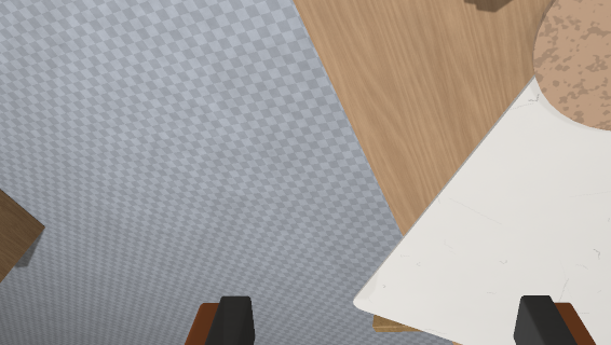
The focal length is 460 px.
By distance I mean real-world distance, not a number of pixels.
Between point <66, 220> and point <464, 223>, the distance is 225 cm.
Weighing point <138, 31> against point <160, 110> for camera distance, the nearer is point <138, 31>.
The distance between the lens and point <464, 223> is 26 cm.
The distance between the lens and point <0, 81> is 162 cm.
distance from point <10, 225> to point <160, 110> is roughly 107 cm
